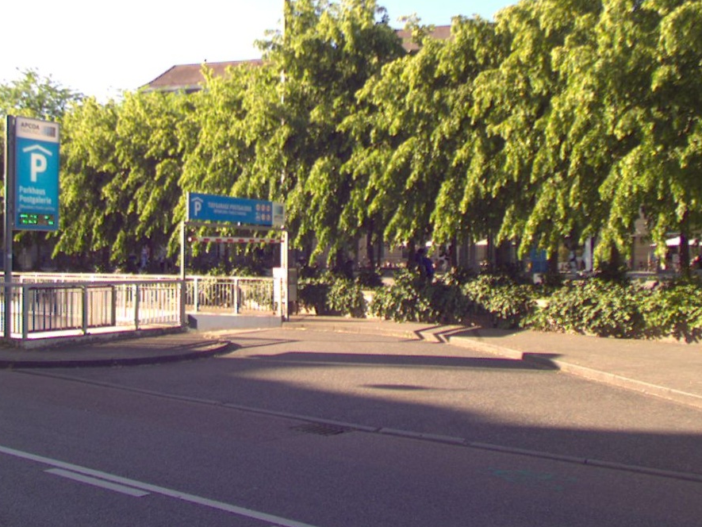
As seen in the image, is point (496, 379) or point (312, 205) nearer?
point (496, 379)

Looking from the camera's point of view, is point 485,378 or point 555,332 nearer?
point 485,378

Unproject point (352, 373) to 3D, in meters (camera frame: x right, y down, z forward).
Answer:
(-0.01, 1.51, 11.47)

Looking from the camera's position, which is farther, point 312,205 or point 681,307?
point 312,205

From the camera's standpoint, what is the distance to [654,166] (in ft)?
47.7

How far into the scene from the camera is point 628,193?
47.4 ft

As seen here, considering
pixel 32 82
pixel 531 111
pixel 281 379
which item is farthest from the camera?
pixel 32 82

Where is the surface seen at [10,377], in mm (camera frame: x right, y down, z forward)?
(-4768, 1575, 10557)

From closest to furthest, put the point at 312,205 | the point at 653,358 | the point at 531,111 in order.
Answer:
the point at 653,358
the point at 531,111
the point at 312,205

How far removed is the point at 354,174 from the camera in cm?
1765

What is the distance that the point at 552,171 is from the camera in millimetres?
15512

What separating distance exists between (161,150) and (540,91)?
14.1 metres

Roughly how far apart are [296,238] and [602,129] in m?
8.75

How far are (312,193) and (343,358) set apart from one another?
6833 mm

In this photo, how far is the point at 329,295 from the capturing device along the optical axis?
20.7 meters

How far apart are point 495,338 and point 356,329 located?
3.81 meters

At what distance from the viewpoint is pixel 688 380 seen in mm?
10504

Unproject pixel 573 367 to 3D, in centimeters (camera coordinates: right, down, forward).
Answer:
(302, 140, 1178)

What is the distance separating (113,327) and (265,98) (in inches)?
330

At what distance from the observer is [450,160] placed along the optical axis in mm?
17163

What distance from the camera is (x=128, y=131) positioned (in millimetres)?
26972

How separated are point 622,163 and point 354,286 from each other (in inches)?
309

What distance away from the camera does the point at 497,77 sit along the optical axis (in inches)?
648
